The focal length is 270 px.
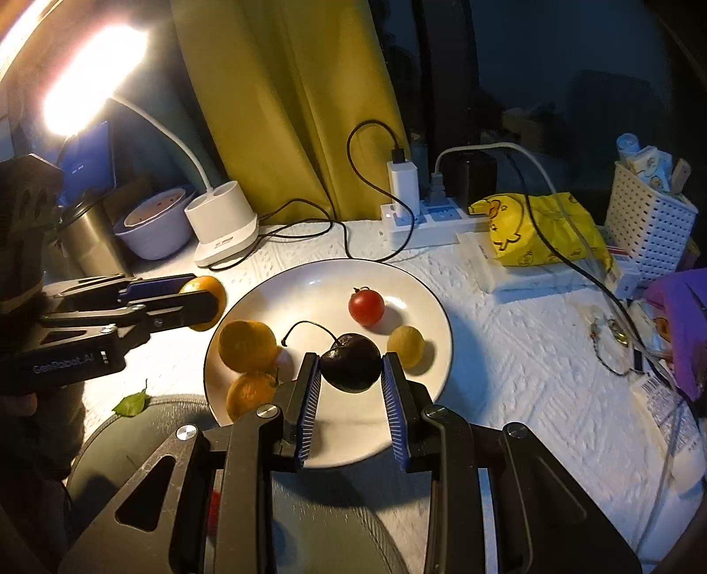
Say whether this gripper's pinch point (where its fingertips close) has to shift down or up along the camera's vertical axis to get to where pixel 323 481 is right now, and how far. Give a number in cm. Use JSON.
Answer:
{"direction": "down", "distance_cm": 7.7}

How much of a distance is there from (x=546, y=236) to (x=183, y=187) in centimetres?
52.5

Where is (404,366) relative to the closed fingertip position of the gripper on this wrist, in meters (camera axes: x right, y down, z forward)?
(0.034, 0.015, 0.043)

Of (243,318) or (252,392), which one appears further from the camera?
(243,318)

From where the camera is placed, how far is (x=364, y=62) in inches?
7.81

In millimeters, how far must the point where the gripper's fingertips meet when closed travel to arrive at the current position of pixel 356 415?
54

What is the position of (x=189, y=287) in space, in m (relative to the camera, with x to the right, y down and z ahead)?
(-0.099, -0.001, 0.147)

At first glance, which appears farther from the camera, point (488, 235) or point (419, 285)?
point (488, 235)

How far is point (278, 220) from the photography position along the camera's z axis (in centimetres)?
39.4

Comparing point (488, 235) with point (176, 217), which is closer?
point (488, 235)

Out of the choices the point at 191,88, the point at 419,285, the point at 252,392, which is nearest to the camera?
the point at 252,392

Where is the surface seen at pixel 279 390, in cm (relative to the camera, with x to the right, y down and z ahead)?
(-2.6, 3.8, 9.3)

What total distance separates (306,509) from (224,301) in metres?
0.14

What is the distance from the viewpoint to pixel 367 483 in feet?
0.42

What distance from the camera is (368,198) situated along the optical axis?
0.34 metres

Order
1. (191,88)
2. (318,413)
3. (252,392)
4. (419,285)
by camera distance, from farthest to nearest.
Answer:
(191,88)
(419,285)
(318,413)
(252,392)

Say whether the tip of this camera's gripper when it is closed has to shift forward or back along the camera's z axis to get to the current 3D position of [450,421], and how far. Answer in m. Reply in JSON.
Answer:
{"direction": "back", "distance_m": 0.057}

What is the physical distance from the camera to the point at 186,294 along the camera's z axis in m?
0.13

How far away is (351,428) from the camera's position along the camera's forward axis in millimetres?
154

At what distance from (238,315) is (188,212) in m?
0.22

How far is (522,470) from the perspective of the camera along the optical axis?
0.05 metres

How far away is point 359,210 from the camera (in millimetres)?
359

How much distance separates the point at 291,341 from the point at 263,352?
40mm

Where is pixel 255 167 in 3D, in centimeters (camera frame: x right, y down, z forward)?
(-13.2, -16.8, 33.4)

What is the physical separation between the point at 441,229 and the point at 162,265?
41.0 cm

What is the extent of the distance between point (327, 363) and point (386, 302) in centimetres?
11.6

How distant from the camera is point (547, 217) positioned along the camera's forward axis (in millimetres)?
188
